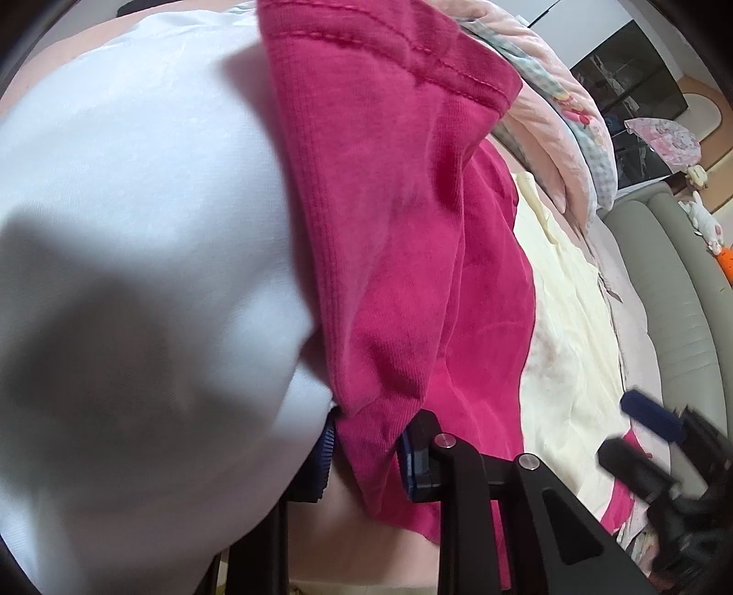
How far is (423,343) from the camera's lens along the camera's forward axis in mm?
73

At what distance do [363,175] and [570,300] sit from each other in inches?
15.22

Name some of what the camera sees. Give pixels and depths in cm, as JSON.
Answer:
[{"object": "pink garment", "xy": [412, 256], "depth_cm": 6.8}, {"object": "white garment", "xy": [138, 206], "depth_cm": 2.9}]

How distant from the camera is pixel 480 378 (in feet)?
0.385

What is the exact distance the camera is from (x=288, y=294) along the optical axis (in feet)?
0.163

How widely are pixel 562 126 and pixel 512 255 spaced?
0.733 metres

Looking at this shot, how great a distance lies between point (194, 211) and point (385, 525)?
5.09 inches

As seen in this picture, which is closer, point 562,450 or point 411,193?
point 411,193

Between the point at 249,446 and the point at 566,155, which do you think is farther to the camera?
the point at 566,155

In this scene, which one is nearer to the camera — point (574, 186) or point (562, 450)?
point (562, 450)

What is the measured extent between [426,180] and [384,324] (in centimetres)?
3.9

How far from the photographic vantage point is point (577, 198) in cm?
58.0

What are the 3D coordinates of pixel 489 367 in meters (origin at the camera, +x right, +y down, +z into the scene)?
(0.060, 0.028, 0.120)

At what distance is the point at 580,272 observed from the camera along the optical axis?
41.4 centimetres

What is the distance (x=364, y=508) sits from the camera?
0.313 ft

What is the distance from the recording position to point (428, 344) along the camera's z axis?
0.242 ft

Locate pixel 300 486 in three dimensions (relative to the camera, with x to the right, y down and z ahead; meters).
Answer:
(-0.017, 0.048, 0.063)

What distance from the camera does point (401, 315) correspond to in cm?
6.8
